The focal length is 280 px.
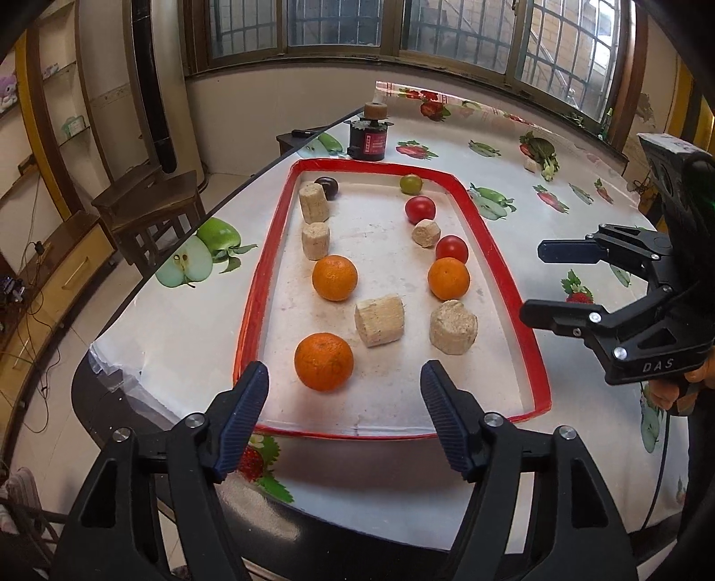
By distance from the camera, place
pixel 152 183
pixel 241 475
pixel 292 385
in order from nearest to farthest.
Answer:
pixel 241 475
pixel 292 385
pixel 152 183

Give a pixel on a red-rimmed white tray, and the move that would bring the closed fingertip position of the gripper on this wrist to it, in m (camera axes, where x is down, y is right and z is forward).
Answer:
(501, 268), offset (-0.057, 0.143, 0.090)

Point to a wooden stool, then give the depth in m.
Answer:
[148,201], 0.841 m

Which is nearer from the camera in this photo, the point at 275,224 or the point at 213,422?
the point at 213,422

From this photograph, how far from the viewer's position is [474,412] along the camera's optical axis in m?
0.077

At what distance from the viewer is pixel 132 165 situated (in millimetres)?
1376

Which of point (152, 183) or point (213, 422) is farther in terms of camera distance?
point (152, 183)

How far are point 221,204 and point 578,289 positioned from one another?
16.98 inches

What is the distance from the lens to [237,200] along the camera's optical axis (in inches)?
10.70

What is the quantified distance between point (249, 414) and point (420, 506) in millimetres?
123

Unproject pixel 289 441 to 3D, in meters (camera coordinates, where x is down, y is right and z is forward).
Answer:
(0.091, -0.033, 0.150)

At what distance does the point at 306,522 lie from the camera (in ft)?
0.341

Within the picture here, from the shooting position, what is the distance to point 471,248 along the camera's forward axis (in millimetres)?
268

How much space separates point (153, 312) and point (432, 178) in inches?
13.59

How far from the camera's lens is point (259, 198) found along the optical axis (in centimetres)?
28.6

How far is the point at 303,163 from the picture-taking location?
309mm

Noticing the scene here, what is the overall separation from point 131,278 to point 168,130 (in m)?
0.945

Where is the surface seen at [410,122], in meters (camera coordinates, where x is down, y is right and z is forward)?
(-0.398, 0.156, 0.542)

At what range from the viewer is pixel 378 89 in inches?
18.98
